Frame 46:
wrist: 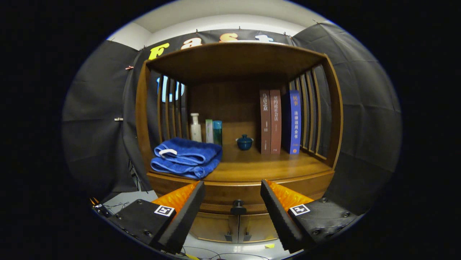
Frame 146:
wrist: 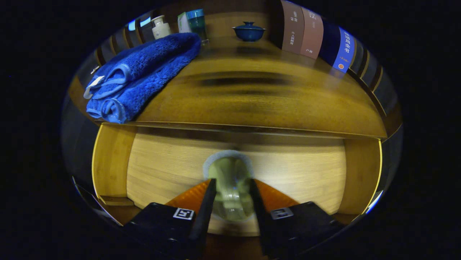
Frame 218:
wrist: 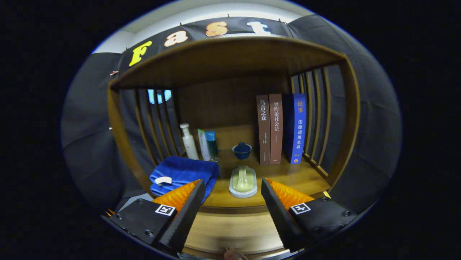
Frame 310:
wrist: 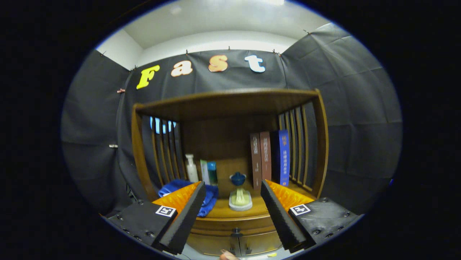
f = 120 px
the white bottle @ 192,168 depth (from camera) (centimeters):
49.7
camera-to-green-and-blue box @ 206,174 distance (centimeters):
50.6
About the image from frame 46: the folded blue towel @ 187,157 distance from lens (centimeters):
29.3
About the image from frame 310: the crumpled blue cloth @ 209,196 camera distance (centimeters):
32.3
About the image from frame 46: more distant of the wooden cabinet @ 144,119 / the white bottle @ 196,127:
white bottle
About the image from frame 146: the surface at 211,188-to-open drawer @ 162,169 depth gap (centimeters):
6.5
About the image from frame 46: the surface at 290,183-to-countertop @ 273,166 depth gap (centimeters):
8.7
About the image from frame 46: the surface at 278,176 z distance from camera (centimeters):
25.1
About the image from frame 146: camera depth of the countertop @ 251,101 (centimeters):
8.7
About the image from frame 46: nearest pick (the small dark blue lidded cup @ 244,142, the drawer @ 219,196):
drawer
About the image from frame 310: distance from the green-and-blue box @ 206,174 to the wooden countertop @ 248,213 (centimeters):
29.2
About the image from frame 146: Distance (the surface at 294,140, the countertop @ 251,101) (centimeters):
14.1
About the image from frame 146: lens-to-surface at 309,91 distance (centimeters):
8.8
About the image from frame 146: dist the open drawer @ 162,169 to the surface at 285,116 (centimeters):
21.7
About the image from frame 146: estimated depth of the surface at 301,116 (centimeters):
7.6
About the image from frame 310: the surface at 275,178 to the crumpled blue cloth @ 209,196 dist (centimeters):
31.2
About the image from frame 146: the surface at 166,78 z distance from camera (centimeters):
10.6
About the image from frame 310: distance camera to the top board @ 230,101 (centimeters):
32.0
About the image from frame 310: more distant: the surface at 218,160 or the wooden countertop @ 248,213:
surface at 218,160
